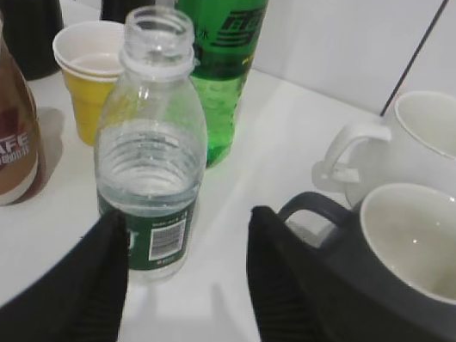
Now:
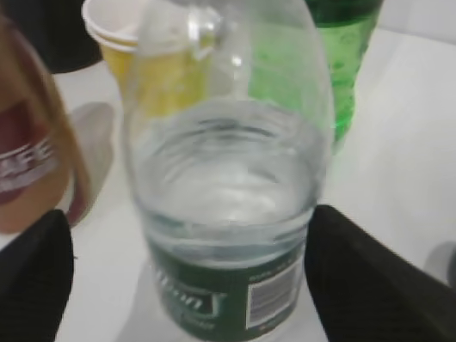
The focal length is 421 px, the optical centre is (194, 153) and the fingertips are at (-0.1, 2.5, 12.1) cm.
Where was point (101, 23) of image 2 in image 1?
[64, 54]
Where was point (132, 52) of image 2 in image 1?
[86, 78]
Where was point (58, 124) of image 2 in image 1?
[34, 123]
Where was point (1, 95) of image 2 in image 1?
[1, 103]
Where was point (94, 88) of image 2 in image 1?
[48, 96]
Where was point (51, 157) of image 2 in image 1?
[27, 145]
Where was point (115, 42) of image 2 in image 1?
[73, 70]
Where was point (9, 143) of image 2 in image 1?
[0, 133]
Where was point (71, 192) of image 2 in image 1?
[35, 171]
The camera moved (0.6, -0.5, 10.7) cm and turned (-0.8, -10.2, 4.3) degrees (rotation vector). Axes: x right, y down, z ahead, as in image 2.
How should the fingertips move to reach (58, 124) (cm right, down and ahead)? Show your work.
Match in image 1: (34, 123)
Lens distortion: small
Without the rotation = (34, 123) rotated by (0.8, 10.2, -4.3) degrees = (113, 127)
Disparity in x = 113 - 58 = 55 px
Pixels from centre = 113 - 194 = -81 px
Depth = (focal length × move right - pixels from centre × move ahead) / disparity = (421 × 0.6 - (-81) × 10.7) / 55 = (252.6 - (-866.7)) / 55 = 1119.3 / 55 = 20.4 cm
Right of the camera = (x - centre x) × depth / focal length = (58 - 194) × 20.4 / 421 = -6.6 cm
Down from the camera = (y - centre y) × depth / focal length = (124 - 153) × 20.4 / 421 = -1.4 cm
Offset = (right, down, depth) - fingertips = (-6.6, -1.4, 20.4) - (-0.1, 2.5, 12.1) = (-6.5, -3.9, 8.3) cm
Between the fingers? no
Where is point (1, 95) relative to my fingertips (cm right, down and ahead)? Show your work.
Match in image 1: (1, 103)
Lens distortion: small
Without the rotation = (1, 103) rotated by (0.8, 10.2, -4.3) degrees = (82, 111)
Disparity in x = 82 - 1 = 81 px
Pixels from centre = 82 - 194 = -112 px
Depth = (focal length × move right - pixels from centre × move ahead) / disparity = (421 × 0.6 - (-112) × 10.7) / 81 = (252.6 - (-1198.4)) / 81 = 1451 / 81 = 17.9 cm
Right of the camera = (x - centre x) × depth / focal length = (1 - 194) × 17.9 / 421 = -8.2 cm
Down from the camera = (y - centre y) × depth / focal length = (95 - 153) × 17.9 / 421 = -2.5 cm
Offset = (right, down, depth) - fingertips = (-8.2, -2.5, 17.9) - (-0.1, 2.5, 12.1) = (-8.1, -5.0, 5.8) cm
Between the fingers? no
